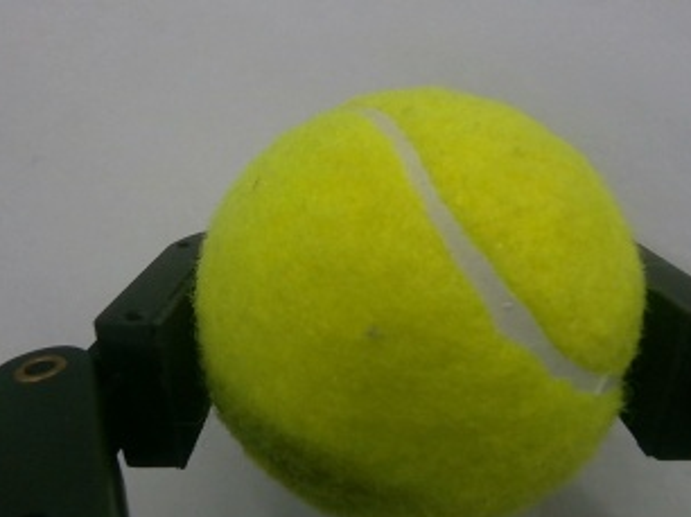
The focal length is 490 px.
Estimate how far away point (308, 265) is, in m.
0.062
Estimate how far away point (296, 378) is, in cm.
6.3
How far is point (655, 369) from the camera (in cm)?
7.8
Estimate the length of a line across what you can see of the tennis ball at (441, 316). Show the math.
Actual size ~ 6.3 cm
Edge pixels: (204, 255), (626, 364)
Size in pixels = sqrt((626 - 204)**2 + (364 - 255)**2) = 436 px
